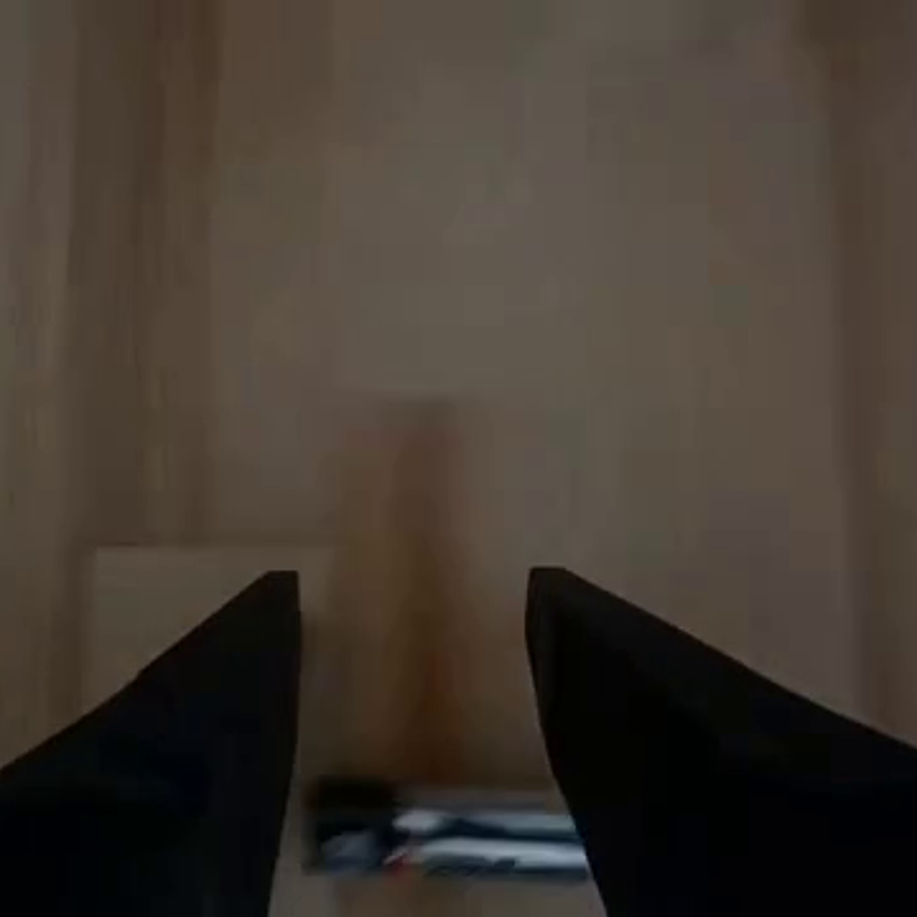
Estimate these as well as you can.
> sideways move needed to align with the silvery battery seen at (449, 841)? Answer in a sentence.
The TCP must translate sideways to align with the silvery battery seen at (449, 841), by 5 mm right.
